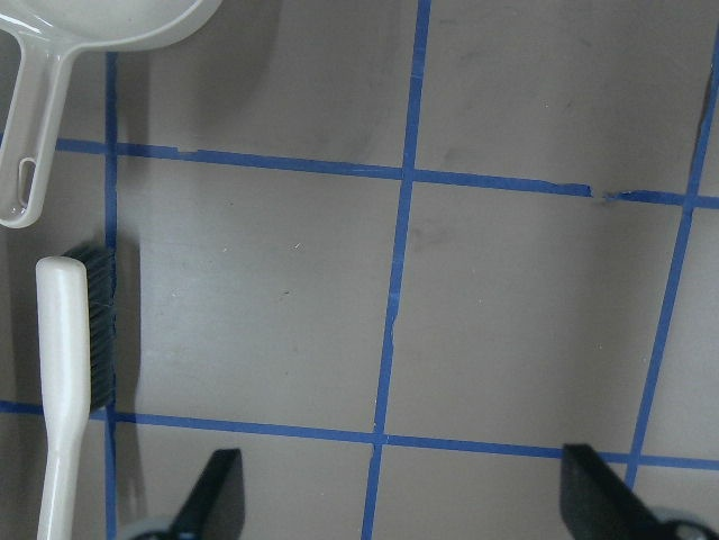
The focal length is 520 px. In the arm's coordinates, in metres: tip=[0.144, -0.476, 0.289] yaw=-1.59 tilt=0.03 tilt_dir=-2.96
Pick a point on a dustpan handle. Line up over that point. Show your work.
Dustpan handle: pixel (43, 75)
Going straight down, the gripper lands at: (376, 294)
Error right in the image ≈ -0.220 m
Error up in the image ≈ 0.169 m
Image right, in the arm's axes = (cos(yaw), sin(yaw)) = (cos(-1.59), sin(-1.59)) = (-0.019, -1.000)
Image up, in the arm's axes = (-sin(yaw), cos(yaw)) = (1.000, -0.019)
Move = error right · image right + error up · image up = -0.220 · (-0.019, -1.000) + 0.169 · (1.000, -0.019) = (0.173, 0.217) m
Target = tip + move = (0.144, -0.476) + (0.173, 0.217) = (0.317, -0.259) m
Distance to move = √(0.173² + 0.217²) = 0.278 m
Already lined up (within 0.02 m)? 0.278 ≥ 0.02, so no
